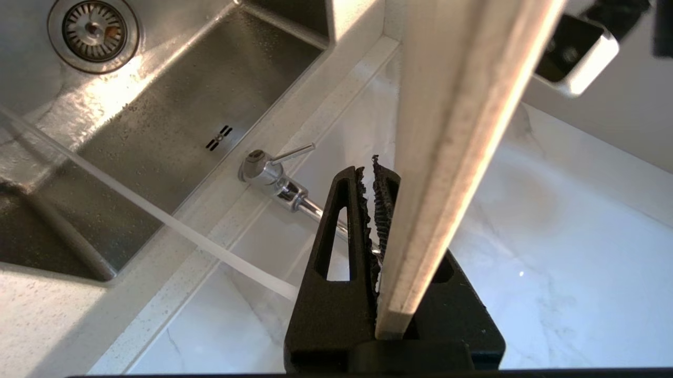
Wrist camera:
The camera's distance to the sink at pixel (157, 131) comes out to 51.3 cm.
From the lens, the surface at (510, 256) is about 57.0 cm away.
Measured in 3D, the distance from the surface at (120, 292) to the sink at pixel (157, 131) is 23.8 cm.
